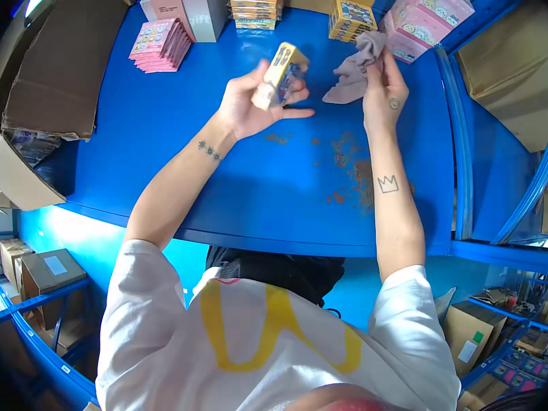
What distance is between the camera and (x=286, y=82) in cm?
22.5

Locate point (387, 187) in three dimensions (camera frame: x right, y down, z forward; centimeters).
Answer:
(16.2, -2.4, 26.9)

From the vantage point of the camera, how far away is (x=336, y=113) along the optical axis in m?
0.320

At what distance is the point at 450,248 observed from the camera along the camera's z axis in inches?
13.45

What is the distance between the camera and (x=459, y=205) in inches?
13.18

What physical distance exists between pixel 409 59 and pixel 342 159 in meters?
0.312

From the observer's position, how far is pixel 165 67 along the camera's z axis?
0.282m

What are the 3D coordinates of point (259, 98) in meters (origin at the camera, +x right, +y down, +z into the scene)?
(-0.017, -0.119, 0.213)

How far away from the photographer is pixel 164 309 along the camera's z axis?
0.690ft

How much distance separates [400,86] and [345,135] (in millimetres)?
129

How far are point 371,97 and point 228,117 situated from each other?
7.48 inches

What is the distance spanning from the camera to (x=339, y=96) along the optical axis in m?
0.280

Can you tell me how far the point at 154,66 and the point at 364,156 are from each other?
41.3cm

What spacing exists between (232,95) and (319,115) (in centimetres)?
15.3

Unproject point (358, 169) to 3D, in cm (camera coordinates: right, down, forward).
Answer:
(14.1, -5.8, 32.7)

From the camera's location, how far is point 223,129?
262 millimetres

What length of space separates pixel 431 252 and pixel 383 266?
6.43 inches

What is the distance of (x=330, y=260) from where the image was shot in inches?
21.46
